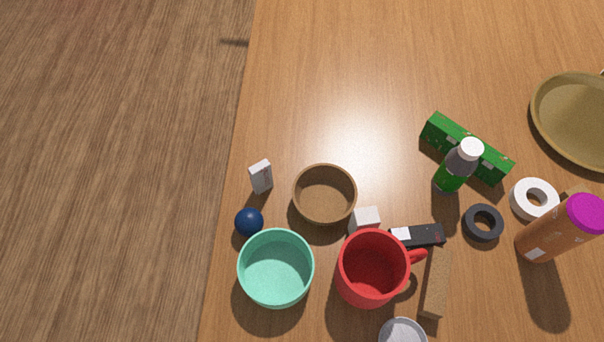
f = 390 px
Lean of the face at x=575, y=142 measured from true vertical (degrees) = 90
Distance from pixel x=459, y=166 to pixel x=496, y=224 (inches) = 4.4
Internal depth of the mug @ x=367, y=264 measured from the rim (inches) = 2.9
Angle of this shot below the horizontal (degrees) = 62
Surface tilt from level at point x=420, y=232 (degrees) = 0
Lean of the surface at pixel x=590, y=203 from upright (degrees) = 90
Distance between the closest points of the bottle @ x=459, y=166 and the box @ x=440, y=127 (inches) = 1.0
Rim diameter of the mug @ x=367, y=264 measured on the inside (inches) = 3.1
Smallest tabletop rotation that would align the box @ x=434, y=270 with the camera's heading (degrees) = 18
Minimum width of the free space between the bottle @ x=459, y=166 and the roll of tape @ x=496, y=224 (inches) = 1.2
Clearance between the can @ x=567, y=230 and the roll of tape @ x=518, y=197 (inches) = 0.5
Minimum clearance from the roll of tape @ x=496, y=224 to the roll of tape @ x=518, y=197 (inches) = 1.3
